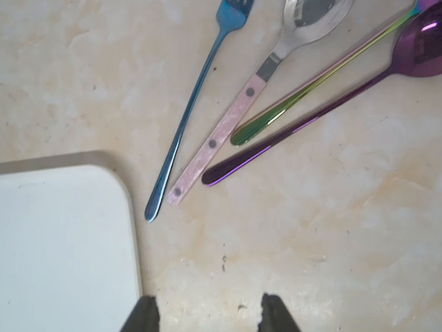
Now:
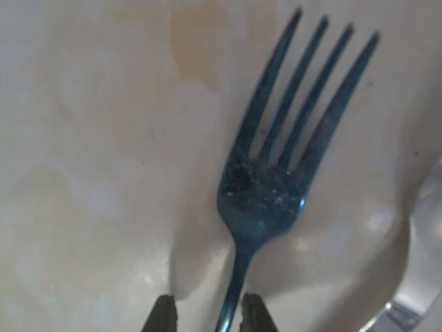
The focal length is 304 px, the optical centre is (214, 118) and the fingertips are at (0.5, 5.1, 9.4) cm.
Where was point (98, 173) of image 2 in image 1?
[176, 3]
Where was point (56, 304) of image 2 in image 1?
[142, 64]
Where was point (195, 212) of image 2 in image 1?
[208, 21]
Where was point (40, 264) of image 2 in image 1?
[143, 42]
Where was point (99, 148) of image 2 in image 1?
out of view
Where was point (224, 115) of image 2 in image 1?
out of view
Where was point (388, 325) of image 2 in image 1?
[268, 62]
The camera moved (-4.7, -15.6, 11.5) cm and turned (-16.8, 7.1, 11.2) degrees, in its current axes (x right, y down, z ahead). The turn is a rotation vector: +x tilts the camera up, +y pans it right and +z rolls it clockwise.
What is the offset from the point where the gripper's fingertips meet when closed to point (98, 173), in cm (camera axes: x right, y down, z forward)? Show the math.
Match in image 1: (176, 3)
Lens distortion: small, but non-square pixels can throw off triangulation
Depth by eye ≈ 8.8 cm
Right of the camera = (x − centre x) × depth ÷ focal length = (98 − 214) × 8.8 ÷ 304 = -3.4 cm
Down from the camera = (y − centre y) × depth ÷ focal length = (173 − 118) × 8.8 ÷ 304 = 1.6 cm
From the fingertips = (right, down, depth) − fingertips = (-3.4, 1.6, 8.8) − (0.5, 5.1, 9.4) = (-3.9, -3.5, -0.6) cm
Between the fingers? no
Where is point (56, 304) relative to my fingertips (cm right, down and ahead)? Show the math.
Match in image 1: (142, 64)
Lens distortion: small
With the camera's turn undone = (142, 64) rotated by (16.8, -7.1, -11.2) degrees = (71, -18)
Parallax in y = -18 − 304 = -322 px
Pixels from centre = -18 − 118 = -136 px
Depth = (focal length × move down − pixels from centre × move ahead) ÷ parallax = (304 × (-15.6) − (-136) × 11.5) ÷ (-322) = (-4742.4 − (-1564)) ÷ (-322) = -3178.4 ÷ (-322) = 9.9 cm
Right of the camera ≈ -5.2 cm
Down from the camera ≈ 5.6 cm
From the fingertips = (right, down, depth) − fingertips = (-5.2, 5.6, 9.9) − (0.5, 5.1, 9.4) = (-5.7, 0.5, 0.5) cm
Between the fingers? no
